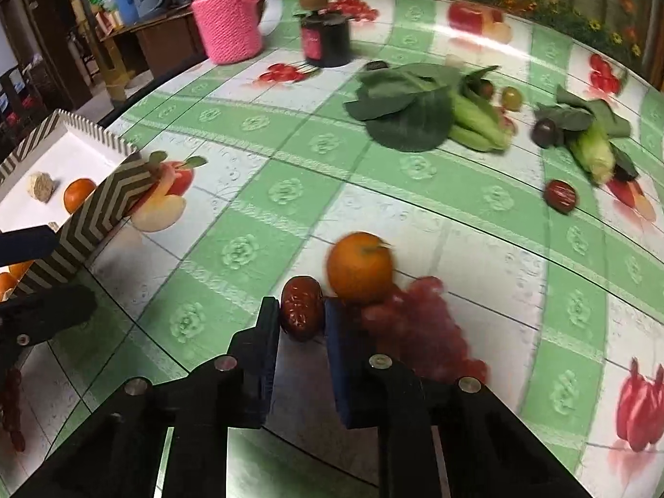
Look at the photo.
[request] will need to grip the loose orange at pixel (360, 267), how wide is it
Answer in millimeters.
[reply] 30 millimeters
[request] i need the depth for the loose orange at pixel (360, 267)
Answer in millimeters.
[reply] 116 millimeters
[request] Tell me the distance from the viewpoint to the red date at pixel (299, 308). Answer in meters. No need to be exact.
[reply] 0.12 meters
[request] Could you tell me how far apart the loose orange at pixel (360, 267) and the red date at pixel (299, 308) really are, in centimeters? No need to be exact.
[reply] 3 centimeters
